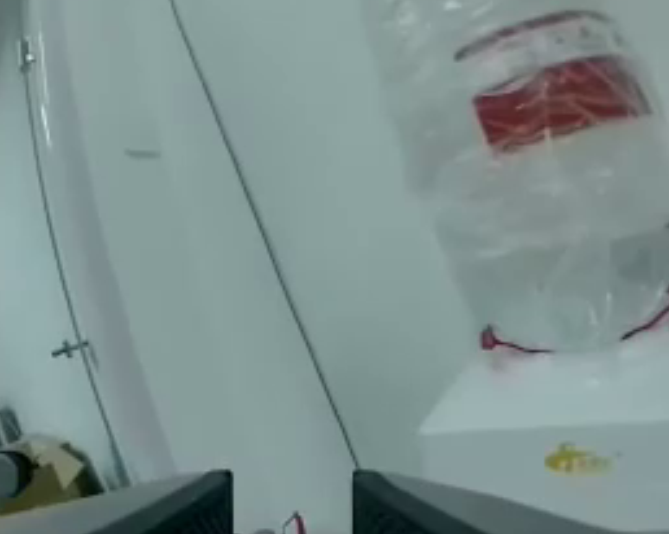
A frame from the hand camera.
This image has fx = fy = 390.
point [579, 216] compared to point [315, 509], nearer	Point [579, 216]
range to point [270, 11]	68.4 cm
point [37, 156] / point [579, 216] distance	96.6 cm
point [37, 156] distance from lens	71.2 cm
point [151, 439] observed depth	72.1 cm
